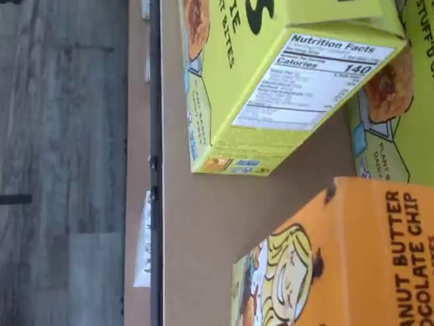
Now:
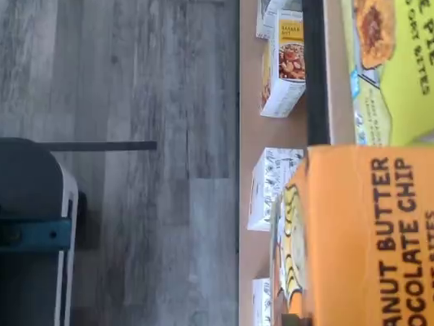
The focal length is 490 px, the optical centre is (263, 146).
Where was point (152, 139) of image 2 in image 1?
[27, 191]
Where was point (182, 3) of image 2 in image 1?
[67, 48]
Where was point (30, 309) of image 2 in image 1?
out of view
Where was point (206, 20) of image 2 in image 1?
[94, 66]
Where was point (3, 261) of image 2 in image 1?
out of view
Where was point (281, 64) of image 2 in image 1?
hidden
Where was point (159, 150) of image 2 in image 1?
[35, 204]
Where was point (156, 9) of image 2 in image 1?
[37, 54]
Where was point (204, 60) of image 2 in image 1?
[90, 106]
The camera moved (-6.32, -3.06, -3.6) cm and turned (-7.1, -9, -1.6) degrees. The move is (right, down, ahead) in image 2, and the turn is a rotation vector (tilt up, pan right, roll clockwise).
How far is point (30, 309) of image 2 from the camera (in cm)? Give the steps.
Match in image 1: out of view, so can't triangulate
Depth ≈ 64.5 cm
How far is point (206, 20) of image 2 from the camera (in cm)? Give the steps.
Match in image 1: (94, 66)
Lens distortion: small
Without the rotation = (94, 66) rotated by (7.1, 9, 1.6) degrees = (176, 3)
Disparity in x = 176 - 206 = -30 px
Pixels from centre = 176 - 263 = -87 px
Depth = (focal length * move right - pixels from centre * move ahead) / disparity = (490 * (-6.32) - (-87) * (-3.6)) / (-30) = (-3096.8 - 313.2) / (-30) = -3410 / (-30) = 113.7 cm
